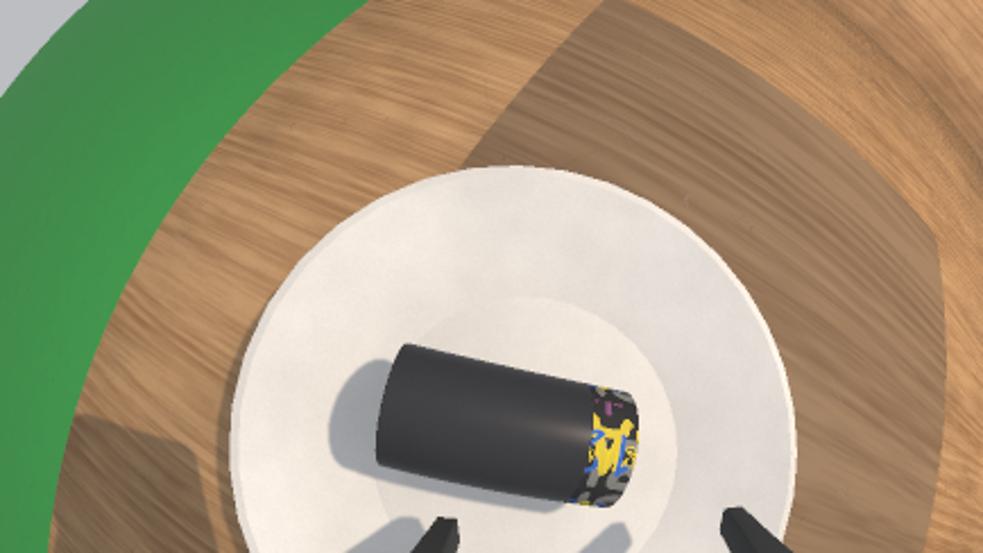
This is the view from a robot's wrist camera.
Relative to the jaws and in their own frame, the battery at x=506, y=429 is 2.1 cm left, 3.0 cm up and 0.2 cm back.
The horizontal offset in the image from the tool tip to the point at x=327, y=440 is 7.5 cm left.
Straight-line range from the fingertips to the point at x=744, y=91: 25.1 cm.
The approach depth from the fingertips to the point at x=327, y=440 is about 1.0 cm.
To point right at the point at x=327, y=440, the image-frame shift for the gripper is up.
